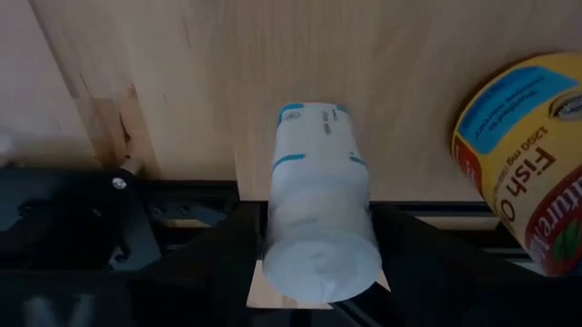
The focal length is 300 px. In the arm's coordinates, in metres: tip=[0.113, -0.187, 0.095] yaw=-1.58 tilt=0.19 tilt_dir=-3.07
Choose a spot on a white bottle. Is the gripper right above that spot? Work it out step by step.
White bottle: pixel (316, 226)
Where the gripper would land: (320, 217)
Gap right in the picture ~ -0.003 m
Gap up in the picture ~ 0.012 m, ignoring height (the point only appears below the landing spot because of the viewpoint)
Picture right, in the arm's axes = (cos(yaw), sin(yaw)) = (cos(-1.58), sin(-1.58)) = (-0.009, -1.000)
Picture up, in the arm's axes = (-sin(yaw), cos(yaw)) = (1.000, -0.009)
Move = gap right * picture right + gap up * picture up = -0.003 * (-0.009, -1.000) + 0.012 * (1.000, -0.009) = (0.012, 0.003) m
Target = tip + move = (0.113, -0.187) + (0.012, 0.003) = (0.125, -0.184) m
Length of the move = sqrt(0.012**2 + 0.003**2) = 0.012 m
Lined up (within 0.02 m)? 0.012 < 0.02, so yes
